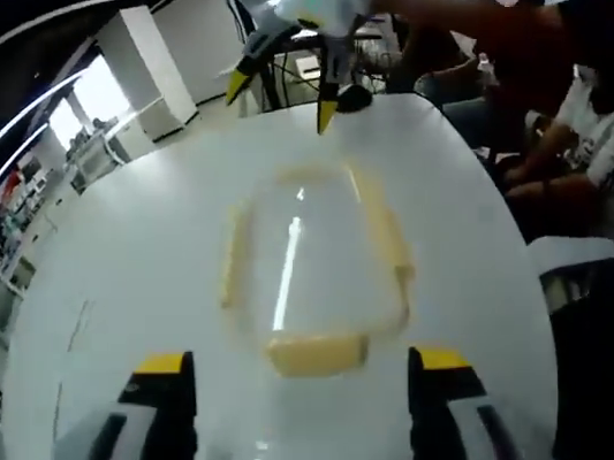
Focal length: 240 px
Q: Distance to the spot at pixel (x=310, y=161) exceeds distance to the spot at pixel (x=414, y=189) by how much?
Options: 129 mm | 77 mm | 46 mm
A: 77 mm
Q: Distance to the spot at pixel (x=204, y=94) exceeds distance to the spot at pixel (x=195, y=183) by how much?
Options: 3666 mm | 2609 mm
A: 3666 mm
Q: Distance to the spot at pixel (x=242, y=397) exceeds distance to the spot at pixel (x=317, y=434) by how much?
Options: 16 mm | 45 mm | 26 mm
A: 26 mm
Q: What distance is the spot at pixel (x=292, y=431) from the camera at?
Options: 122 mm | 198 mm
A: 122 mm
